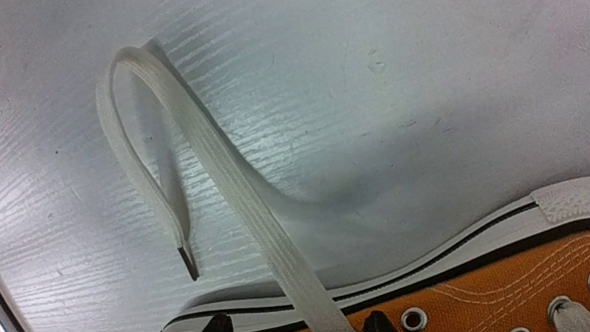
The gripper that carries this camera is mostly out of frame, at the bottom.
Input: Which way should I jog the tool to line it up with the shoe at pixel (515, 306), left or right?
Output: I'd say right.
